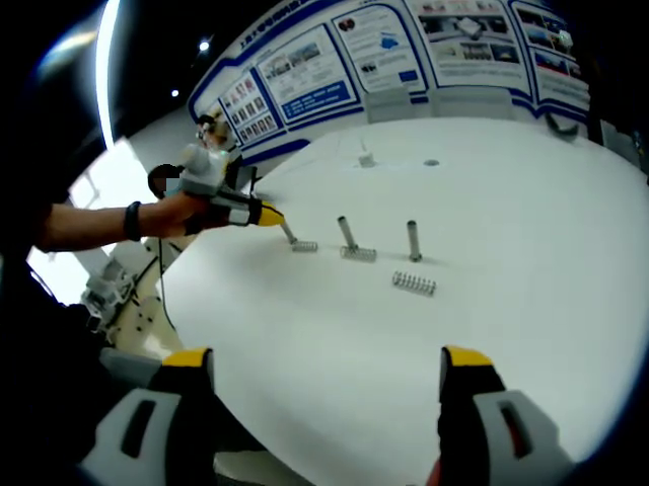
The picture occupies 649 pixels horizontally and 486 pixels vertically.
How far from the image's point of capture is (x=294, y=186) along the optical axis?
61.0cm

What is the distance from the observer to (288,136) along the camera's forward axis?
2674mm

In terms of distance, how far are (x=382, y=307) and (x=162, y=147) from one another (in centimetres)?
475.1

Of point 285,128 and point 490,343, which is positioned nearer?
point 490,343

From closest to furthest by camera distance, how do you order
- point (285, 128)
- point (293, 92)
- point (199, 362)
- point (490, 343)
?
point (199, 362) < point (490, 343) < point (293, 92) < point (285, 128)

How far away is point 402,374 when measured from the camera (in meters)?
0.166

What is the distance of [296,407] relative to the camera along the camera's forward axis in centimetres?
17.3

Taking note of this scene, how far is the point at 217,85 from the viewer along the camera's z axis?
2347 mm

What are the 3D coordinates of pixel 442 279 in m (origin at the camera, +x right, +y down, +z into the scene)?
(0.134, 0.034, 0.222)

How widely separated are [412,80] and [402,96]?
0.270m

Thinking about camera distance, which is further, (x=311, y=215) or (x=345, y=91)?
(x=345, y=91)

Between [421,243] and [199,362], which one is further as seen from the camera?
[421,243]

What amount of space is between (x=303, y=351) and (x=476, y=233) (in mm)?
274

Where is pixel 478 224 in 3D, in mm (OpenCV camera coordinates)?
(221, -39, 255)

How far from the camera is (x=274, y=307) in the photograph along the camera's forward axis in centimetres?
28.9

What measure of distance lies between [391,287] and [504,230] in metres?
0.191

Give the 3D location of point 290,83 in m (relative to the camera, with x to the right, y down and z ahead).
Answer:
(-0.457, -2.048, 1.976)

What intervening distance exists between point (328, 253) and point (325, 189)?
23.9 cm

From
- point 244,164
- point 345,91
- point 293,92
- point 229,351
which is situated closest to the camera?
point 229,351

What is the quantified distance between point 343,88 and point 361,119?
1.383 feet

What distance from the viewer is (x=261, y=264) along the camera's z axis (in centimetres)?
37.9

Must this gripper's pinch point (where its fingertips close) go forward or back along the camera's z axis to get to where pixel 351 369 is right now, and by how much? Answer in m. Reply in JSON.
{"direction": "forward", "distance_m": 0.063}

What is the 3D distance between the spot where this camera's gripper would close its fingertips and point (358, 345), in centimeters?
9.2

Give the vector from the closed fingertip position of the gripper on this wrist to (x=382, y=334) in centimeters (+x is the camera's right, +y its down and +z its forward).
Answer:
(5.3, 2.5, 7.9)

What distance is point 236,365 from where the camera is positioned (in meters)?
0.234

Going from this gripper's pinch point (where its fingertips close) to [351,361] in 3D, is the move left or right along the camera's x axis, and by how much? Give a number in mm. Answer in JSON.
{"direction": "right", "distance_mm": 20}

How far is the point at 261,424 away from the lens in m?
0.164
